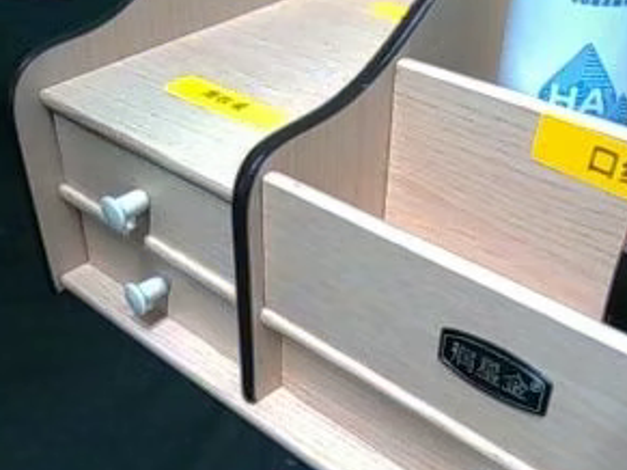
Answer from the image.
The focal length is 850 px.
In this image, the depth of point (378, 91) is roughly 26.0 centimetres.
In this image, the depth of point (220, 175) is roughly 25.1 centimetres.
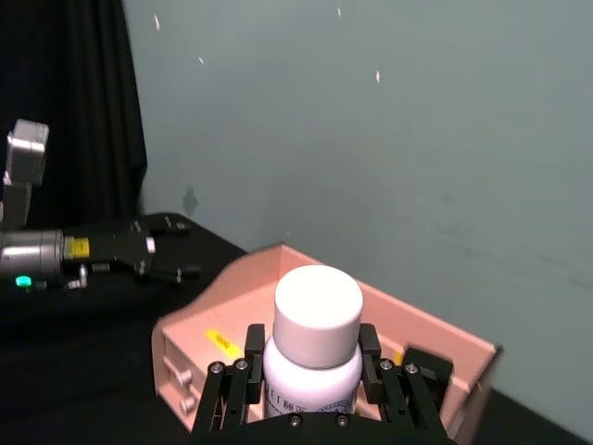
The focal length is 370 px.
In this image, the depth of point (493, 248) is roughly 44.2 centimetres.
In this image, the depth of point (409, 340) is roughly 37.3 centimetres.
